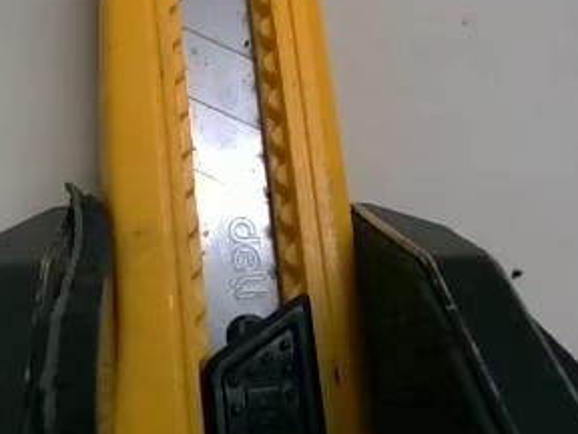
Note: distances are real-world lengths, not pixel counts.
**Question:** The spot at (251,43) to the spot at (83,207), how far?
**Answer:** The spot at (83,207) lies at a distance from the spot at (251,43) of about 3.3 cm.

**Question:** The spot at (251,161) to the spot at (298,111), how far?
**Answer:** The spot at (298,111) lies at a distance from the spot at (251,161) of about 0.8 cm.

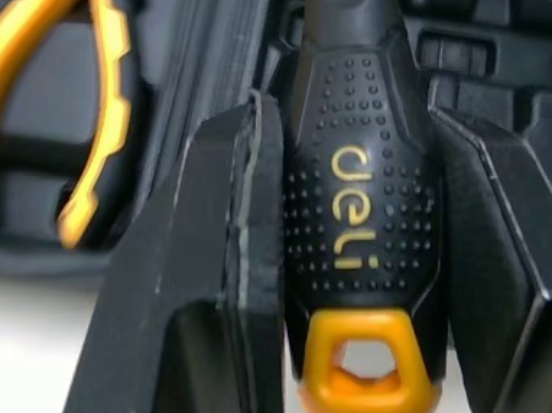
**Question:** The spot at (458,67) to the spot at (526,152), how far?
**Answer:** The spot at (526,152) lies at a distance from the spot at (458,67) of about 11.5 cm.

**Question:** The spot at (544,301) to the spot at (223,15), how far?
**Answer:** The spot at (223,15) lies at a distance from the spot at (544,301) of about 12.5 cm.

